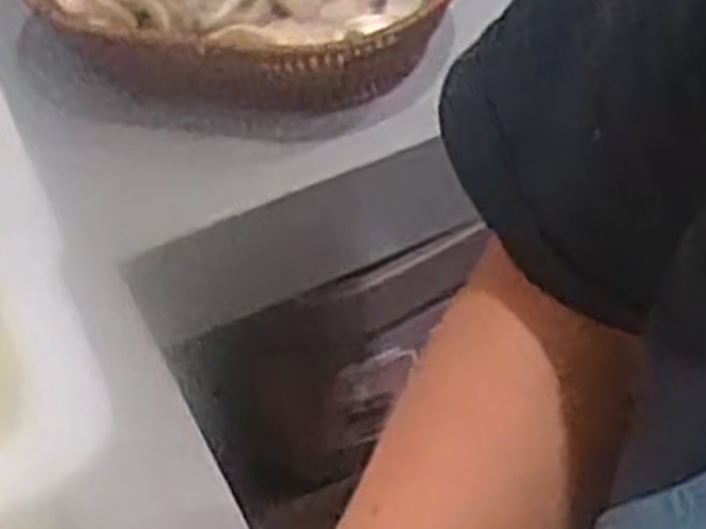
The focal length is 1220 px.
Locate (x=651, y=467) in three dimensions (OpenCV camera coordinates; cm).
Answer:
(8.4, 5.7, 33.9)

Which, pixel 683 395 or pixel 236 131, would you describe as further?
pixel 236 131

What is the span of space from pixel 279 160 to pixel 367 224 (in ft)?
0.20

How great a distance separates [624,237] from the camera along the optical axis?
1.128ft

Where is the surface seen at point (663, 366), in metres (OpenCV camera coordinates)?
(0.088, 0.029, 0.341)

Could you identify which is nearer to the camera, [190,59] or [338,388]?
[190,59]

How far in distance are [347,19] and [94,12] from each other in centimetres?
13.2

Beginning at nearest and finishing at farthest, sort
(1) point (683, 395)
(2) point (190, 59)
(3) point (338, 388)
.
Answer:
1. (1) point (683, 395)
2. (2) point (190, 59)
3. (3) point (338, 388)

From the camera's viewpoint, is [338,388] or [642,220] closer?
[642,220]

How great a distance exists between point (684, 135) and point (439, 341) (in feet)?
0.31

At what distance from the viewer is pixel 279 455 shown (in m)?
0.79

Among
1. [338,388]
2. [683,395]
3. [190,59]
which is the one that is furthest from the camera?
[338,388]

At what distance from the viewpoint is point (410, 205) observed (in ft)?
2.19

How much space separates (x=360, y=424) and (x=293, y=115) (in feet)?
0.78

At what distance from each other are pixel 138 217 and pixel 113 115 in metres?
0.08

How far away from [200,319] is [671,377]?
0.35 m

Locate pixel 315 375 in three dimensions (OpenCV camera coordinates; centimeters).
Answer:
(-2.3, 6.9, 75.6)

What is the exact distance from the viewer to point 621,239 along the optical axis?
34.4cm

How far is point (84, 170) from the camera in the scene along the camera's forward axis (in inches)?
24.71

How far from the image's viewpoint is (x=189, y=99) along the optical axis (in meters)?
0.64

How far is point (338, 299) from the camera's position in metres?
0.72

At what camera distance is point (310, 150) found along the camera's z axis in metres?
0.64

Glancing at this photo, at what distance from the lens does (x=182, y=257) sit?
61.6 cm
